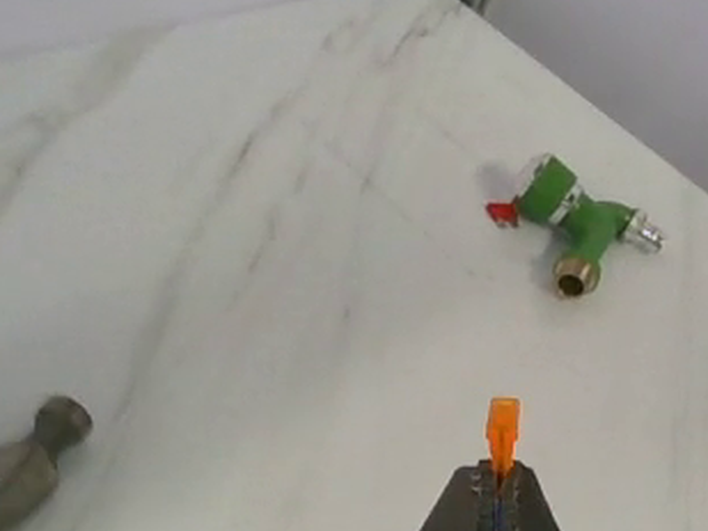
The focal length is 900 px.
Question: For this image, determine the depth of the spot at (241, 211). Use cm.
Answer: 49.1 cm.

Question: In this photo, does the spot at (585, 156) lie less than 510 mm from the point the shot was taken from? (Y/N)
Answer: N.

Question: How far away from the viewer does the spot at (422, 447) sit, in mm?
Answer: 410 mm.

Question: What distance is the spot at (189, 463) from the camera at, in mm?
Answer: 372 mm.

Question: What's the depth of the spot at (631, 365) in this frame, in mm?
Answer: 494 mm.

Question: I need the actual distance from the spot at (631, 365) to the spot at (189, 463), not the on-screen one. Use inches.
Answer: 10.1 in.

